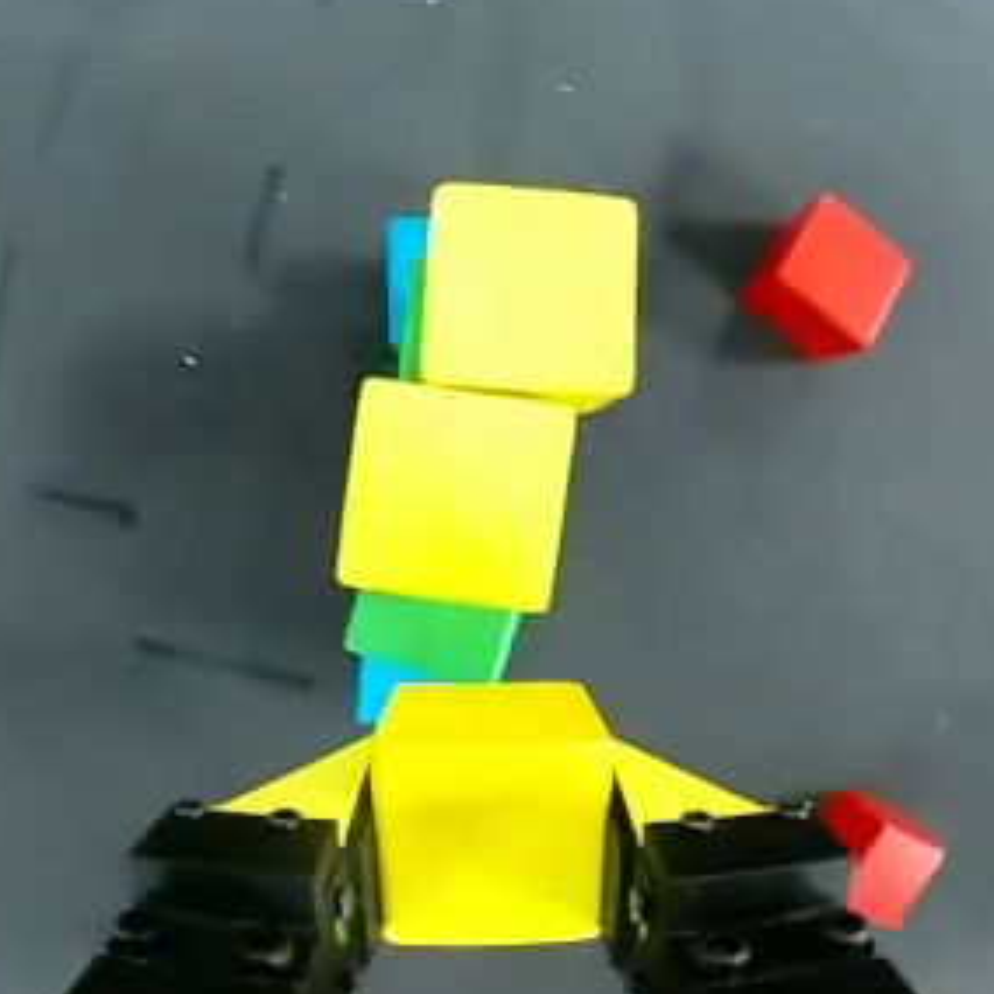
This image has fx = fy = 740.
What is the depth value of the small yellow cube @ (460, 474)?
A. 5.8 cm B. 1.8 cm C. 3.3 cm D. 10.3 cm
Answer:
D. 10.3 cm
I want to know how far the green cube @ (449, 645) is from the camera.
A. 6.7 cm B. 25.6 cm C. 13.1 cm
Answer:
C. 13.1 cm
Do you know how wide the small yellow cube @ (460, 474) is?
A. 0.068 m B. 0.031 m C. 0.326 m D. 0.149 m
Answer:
B. 0.031 m
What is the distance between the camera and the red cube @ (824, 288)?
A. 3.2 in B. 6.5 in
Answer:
B. 6.5 in
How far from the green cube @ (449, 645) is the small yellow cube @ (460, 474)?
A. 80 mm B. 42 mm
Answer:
B. 42 mm
